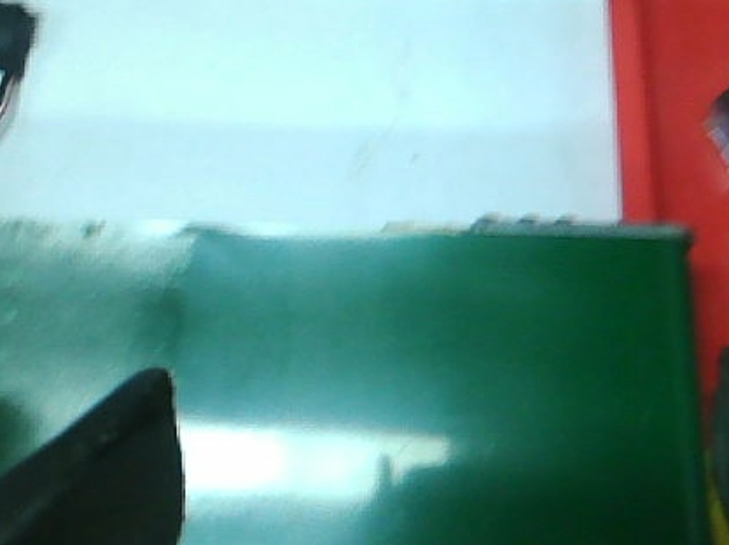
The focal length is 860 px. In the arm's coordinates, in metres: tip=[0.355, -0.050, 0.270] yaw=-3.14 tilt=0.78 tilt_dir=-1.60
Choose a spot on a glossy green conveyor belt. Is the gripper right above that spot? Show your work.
Glossy green conveyor belt: at (320, 463)
Going straight down, the gripper lands at: (444, 511)
Error right in the picture ~ -0.041 m
Error up in the picture ~ 0.015 m
Picture right, in the arm's axes = (cos(yaw), sin(yaw)) = (cos(-3.14), sin(-3.14)) = (-1.000, -0.002)
Picture up, in the arm's axes = (-sin(yaw), cos(yaw)) = (0.002, -1.000)
Move = error right * picture right + error up * picture up = -0.041 * (-1.000, -0.002) + 0.015 * (0.002, -1.000) = (0.041, -0.015) m
Target = tip + move = (0.355, -0.050) + (0.041, -0.015) = (0.396, -0.065) m
Distance to move = sqrt(0.041**2 + (-0.015)**2) = 0.044 m
Lined up (within 0.02 m)? 0.044 >= 0.02, so no
